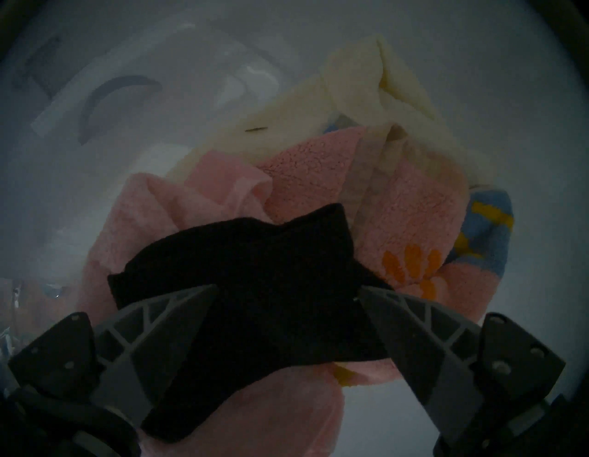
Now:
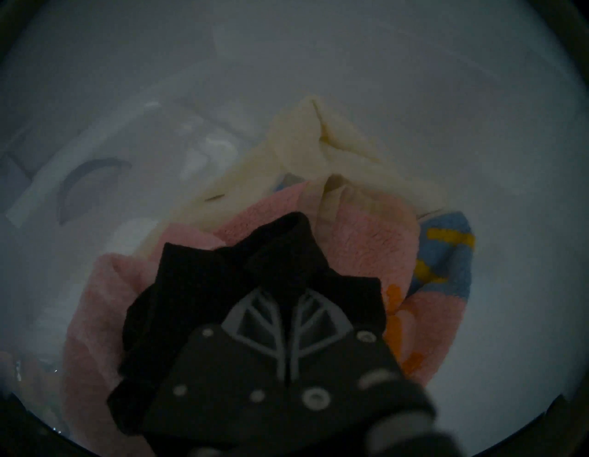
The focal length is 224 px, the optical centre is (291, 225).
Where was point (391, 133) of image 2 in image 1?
[442, 97]
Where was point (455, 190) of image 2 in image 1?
[495, 171]
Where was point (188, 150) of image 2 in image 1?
[225, 77]
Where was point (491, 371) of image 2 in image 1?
hidden
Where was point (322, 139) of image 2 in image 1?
[381, 85]
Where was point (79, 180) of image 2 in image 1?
[104, 98]
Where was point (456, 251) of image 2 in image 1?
[497, 230]
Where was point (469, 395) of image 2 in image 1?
hidden
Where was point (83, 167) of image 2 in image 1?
[109, 85]
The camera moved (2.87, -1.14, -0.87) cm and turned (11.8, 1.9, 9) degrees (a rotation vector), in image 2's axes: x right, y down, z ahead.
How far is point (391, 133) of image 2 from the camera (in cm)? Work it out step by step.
Same point in image 1: (442, 97)
Lens distortion: too large to triangulate
Depth by eye ≈ 37.9 cm
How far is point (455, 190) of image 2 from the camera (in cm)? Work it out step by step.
Same point in image 1: (495, 171)
Lens distortion: too large to triangulate
Depth by eye ≈ 32.1 cm
